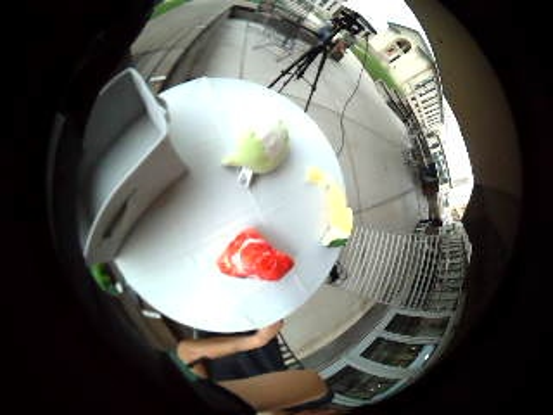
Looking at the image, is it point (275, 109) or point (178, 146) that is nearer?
point (178, 146)

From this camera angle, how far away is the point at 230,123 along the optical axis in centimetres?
32.0

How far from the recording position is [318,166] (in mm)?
441

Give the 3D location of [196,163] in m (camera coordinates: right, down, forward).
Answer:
(-0.206, -0.089, 0.277)

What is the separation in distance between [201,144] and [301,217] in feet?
1.13

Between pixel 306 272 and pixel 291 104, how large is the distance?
23.36 inches

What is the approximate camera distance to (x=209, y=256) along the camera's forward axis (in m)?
0.27

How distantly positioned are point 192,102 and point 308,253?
57.5cm

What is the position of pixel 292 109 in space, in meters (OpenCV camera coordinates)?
(0.045, -0.335, 0.424)

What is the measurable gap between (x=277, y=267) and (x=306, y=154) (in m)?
0.35

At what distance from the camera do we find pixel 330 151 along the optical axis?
18.78 inches

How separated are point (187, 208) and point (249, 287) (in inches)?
9.99

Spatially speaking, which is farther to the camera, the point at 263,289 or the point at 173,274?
the point at 263,289

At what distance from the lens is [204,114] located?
0.29 m

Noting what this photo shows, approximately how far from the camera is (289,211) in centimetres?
37.5

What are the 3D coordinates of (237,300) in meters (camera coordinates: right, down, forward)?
(-0.112, 0.262, 0.276)

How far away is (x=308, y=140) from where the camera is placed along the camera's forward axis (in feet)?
1.44

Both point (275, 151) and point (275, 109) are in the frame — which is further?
point (275, 109)

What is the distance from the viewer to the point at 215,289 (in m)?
0.26

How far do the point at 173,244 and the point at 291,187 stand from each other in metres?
0.34

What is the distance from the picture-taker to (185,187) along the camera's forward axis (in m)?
0.26
